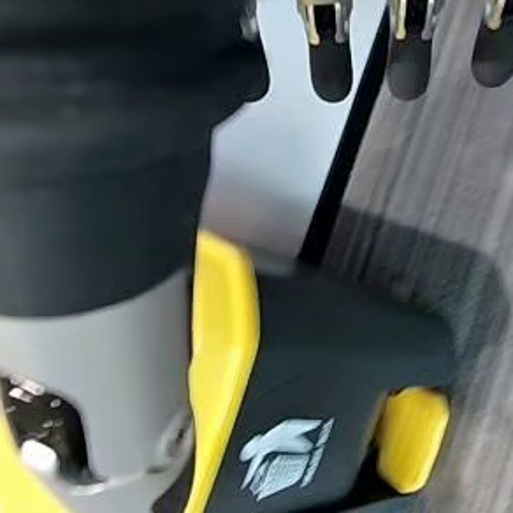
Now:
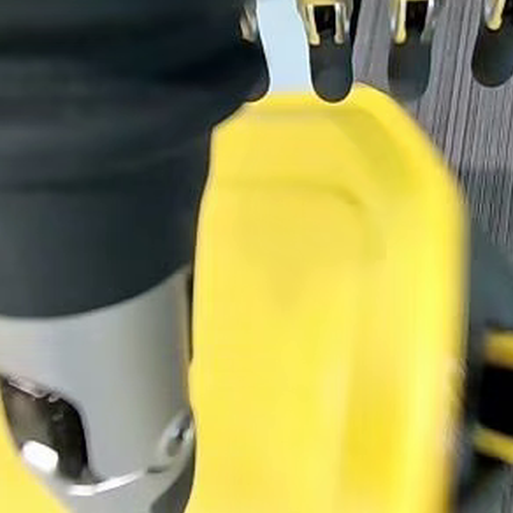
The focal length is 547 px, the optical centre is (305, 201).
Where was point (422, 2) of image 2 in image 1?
on the gripper
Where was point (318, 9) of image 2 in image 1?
on the gripper
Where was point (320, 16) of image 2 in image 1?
on the gripper
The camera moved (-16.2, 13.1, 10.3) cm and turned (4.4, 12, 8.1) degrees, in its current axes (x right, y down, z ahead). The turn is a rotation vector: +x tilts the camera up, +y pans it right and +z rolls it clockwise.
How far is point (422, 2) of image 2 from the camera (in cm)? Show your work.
In image 1: it moves with the camera, so can't triangulate
Estimated depth ≈ 16.0 cm
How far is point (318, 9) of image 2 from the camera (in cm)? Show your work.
In image 1: it moves with the camera, so can't triangulate
Estimated depth ≈ 15.7 cm
